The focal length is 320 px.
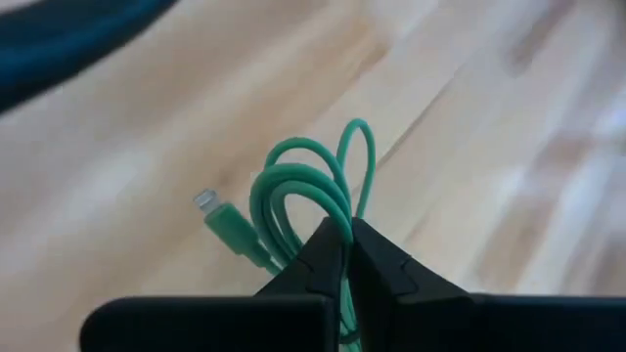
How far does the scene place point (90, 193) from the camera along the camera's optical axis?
128mm

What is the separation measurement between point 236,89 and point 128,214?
2.94 inches

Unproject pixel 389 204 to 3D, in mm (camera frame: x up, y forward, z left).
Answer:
(-15, 180, -42)

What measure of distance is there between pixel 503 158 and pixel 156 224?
0.218 meters

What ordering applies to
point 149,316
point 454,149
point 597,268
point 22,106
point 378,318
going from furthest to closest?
1. point 597,268
2. point 454,149
3. point 22,106
4. point 378,318
5. point 149,316

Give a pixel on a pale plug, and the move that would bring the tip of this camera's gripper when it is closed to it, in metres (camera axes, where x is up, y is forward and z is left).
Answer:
(208, 203), offset (0.009, 0.023, 0.055)

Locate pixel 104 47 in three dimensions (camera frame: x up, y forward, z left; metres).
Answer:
(0.057, 0.136, 0.092)

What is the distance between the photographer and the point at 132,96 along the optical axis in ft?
0.453

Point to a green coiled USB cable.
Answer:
(312, 196)

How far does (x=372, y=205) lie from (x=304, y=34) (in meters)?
0.101

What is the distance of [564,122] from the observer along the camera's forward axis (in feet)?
0.817

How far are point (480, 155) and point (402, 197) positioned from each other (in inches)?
2.79

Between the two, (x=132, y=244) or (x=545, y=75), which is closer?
(x=132, y=244)

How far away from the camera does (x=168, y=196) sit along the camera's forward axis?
5.47 inches

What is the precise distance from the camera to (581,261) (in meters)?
0.238

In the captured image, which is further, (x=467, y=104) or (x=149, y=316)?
(x=467, y=104)

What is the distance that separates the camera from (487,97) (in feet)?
0.720

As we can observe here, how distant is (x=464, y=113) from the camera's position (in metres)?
0.209

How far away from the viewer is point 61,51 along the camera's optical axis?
0.130m
